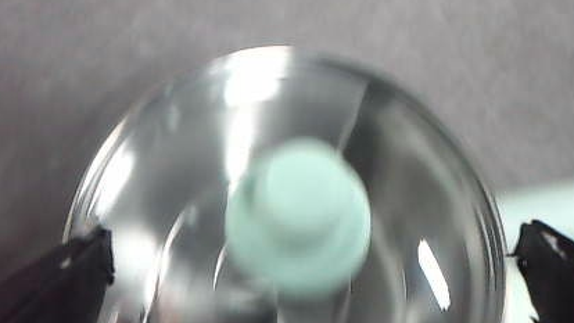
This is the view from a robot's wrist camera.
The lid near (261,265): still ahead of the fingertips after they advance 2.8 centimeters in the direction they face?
yes
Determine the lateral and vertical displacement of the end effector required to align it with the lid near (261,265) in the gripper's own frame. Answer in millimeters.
left by 19 millimeters, down by 53 millimeters
